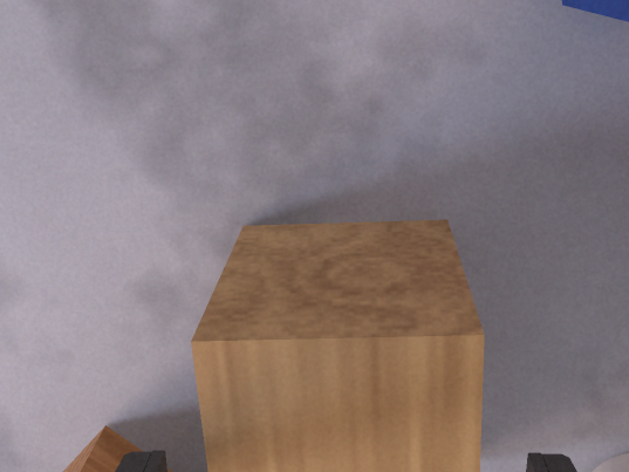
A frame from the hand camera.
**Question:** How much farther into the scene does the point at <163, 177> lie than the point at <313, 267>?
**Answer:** 2.2cm

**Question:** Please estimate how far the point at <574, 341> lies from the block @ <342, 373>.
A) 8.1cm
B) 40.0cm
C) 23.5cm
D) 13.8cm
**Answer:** A

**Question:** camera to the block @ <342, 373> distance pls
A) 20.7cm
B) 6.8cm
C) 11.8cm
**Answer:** C

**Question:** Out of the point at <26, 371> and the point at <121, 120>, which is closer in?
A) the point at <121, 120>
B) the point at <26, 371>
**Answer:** A

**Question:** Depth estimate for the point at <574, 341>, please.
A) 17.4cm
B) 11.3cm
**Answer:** A

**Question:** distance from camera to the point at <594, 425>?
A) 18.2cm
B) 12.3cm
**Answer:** A

